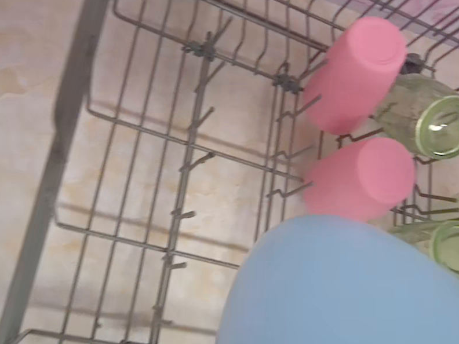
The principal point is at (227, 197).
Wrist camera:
[request] What are the camera-frame x, y, z coordinates of the pink tumbler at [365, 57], in cm? The axes are x forward, y left, z up.
[reply] (35.9, -14.1, 12.4)
